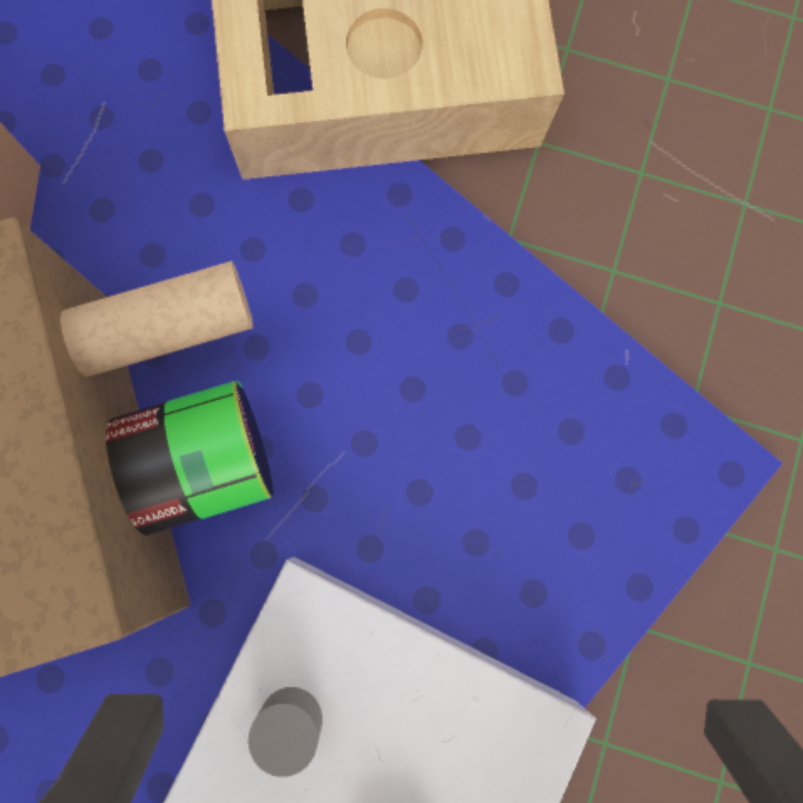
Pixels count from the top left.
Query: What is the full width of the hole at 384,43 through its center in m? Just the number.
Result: 0.02
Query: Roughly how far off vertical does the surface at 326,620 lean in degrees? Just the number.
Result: 90
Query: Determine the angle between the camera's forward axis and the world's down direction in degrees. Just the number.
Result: 9
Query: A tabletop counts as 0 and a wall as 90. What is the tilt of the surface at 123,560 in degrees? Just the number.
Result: 90
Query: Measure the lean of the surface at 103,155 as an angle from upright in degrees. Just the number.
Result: 90
